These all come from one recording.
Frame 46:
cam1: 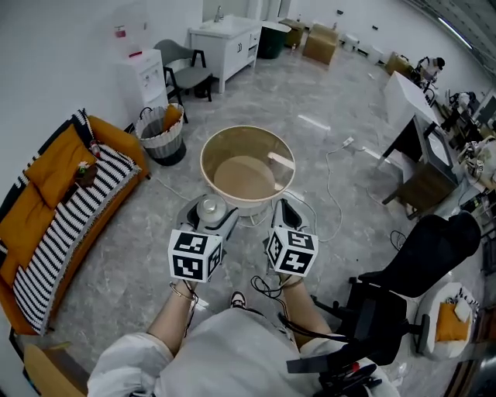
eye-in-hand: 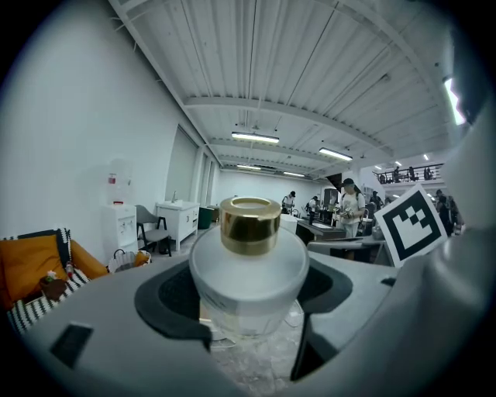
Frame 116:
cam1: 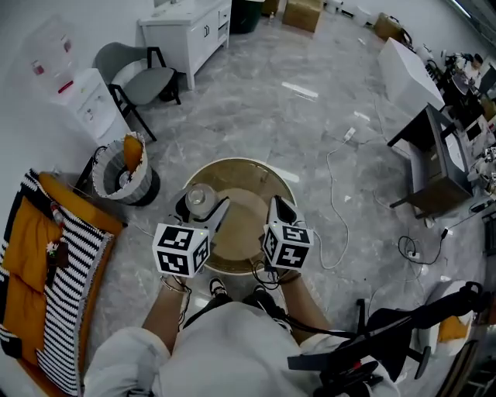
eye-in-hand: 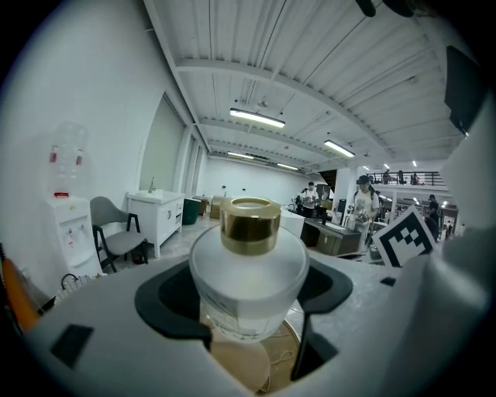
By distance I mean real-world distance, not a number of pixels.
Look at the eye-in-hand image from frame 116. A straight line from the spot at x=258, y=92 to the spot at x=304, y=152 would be 3.24 meters long.
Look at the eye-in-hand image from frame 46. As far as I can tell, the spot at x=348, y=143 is 2.59 meters from the camera.
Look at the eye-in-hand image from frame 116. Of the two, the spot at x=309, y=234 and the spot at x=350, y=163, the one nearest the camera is the spot at x=309, y=234.
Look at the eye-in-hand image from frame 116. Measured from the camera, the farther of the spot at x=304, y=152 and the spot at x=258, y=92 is the spot at x=304, y=152.
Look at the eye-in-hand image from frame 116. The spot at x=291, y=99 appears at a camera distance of 1.79 meters.
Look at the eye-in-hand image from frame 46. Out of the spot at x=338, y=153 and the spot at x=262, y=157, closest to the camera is the spot at x=338, y=153.
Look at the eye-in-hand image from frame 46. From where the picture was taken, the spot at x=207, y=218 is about 3.22 meters away.
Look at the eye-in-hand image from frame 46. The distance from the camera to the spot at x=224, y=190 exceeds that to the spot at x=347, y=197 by 3.70 meters.
